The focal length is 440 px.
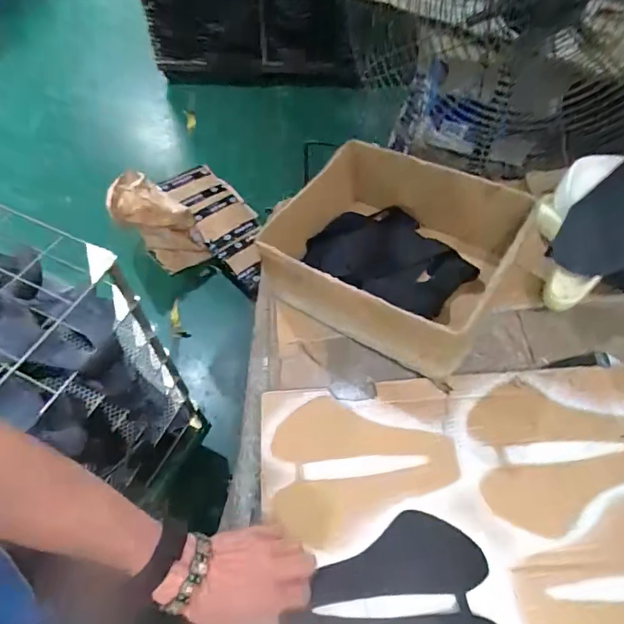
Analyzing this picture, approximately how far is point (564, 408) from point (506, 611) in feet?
0.873

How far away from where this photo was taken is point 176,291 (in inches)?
72.35

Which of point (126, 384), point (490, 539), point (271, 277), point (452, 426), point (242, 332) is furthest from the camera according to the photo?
point (242, 332)

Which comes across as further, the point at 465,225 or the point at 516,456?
the point at 465,225

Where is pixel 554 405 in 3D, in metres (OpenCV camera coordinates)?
(0.334, 0.128, 0.608)

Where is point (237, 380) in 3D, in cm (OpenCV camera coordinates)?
(-26.2, 24.2, 154.8)

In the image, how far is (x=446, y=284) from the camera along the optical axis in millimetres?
721

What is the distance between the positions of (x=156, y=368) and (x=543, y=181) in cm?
89.4

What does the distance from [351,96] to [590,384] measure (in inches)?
86.38

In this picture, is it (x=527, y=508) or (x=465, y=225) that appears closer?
(x=527, y=508)

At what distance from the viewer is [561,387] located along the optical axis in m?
0.620

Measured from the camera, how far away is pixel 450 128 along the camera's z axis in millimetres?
1297

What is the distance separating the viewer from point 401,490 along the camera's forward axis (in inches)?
22.51

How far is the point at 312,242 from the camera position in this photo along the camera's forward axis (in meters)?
0.785

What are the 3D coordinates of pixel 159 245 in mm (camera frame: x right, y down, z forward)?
(-635, -277, 1841)

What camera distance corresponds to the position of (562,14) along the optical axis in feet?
2.579

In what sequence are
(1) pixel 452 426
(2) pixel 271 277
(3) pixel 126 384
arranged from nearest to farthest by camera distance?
1. (1) pixel 452 426
2. (2) pixel 271 277
3. (3) pixel 126 384

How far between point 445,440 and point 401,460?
6.6 cm

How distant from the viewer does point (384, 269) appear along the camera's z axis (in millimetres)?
715

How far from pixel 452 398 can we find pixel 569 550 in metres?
0.220

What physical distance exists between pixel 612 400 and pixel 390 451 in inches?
12.51

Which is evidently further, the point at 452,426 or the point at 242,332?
the point at 242,332

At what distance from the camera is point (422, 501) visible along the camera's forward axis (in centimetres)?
56.3
